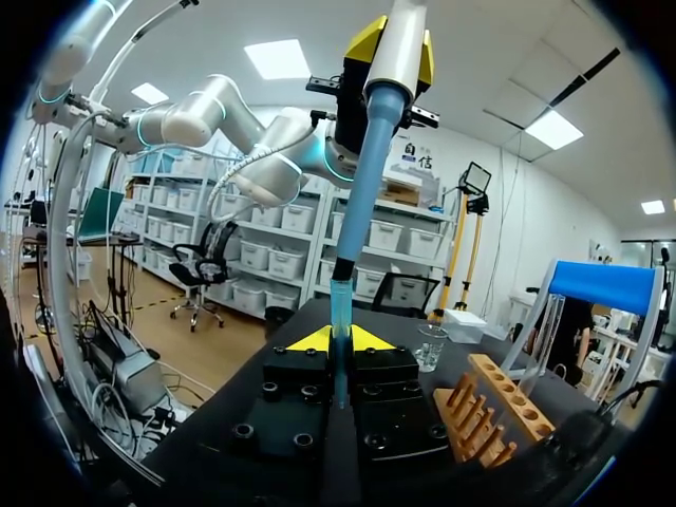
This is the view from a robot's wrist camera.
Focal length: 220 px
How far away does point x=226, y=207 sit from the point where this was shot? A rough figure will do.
196 cm

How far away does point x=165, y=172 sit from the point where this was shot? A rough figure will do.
233 cm

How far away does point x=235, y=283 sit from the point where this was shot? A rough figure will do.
204 cm

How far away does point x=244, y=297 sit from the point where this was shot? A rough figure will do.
195 cm

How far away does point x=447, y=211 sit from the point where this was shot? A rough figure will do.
228 cm

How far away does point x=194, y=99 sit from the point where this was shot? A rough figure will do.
32 cm

